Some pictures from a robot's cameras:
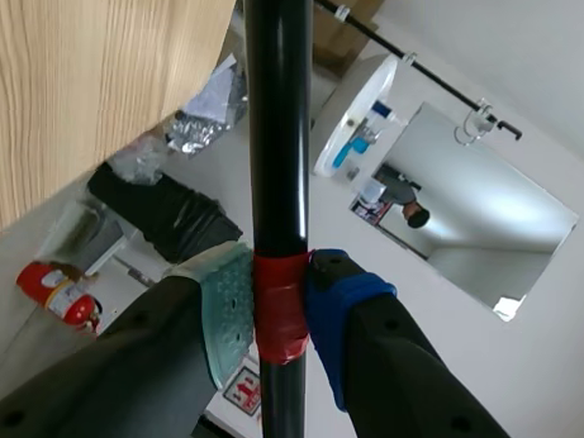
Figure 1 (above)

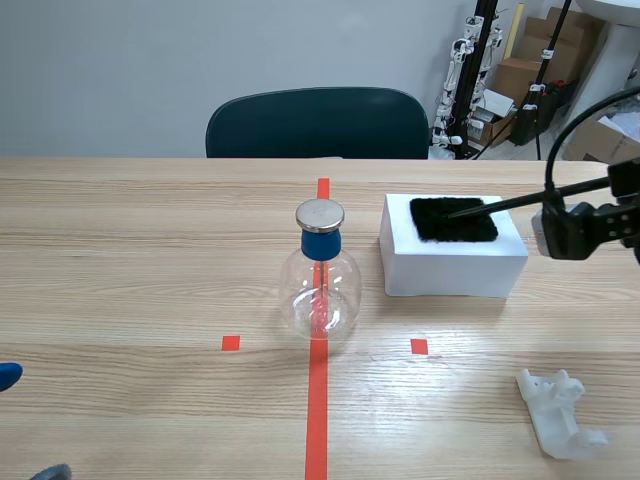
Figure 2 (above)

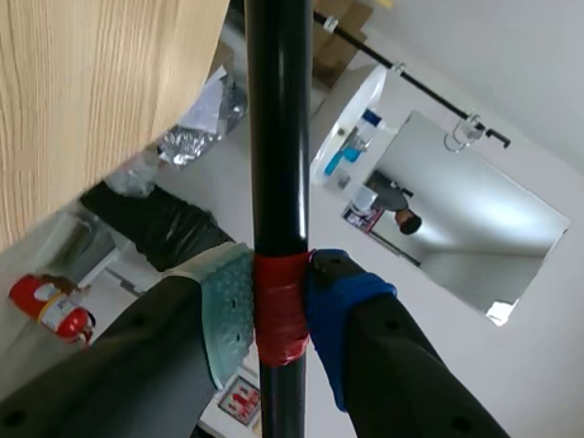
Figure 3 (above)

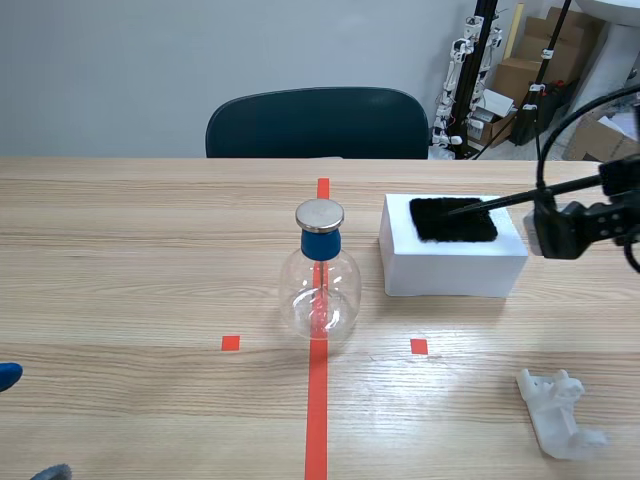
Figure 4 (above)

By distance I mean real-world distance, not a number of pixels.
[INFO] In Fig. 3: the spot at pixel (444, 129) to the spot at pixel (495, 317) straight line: 3.1 feet
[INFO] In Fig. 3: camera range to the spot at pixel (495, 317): 7.5 feet
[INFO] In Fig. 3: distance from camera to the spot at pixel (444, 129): 7.7 feet
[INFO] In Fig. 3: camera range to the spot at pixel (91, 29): 1.0 feet
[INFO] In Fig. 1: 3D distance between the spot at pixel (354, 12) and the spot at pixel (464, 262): 4.1 feet
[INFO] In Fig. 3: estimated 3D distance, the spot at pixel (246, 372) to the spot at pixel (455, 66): 5.5 feet
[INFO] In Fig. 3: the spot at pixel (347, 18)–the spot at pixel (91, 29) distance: 6.8 feet
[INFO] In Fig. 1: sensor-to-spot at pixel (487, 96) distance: 7.5 feet
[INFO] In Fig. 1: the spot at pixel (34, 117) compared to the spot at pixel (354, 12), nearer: The spot at pixel (34, 117)
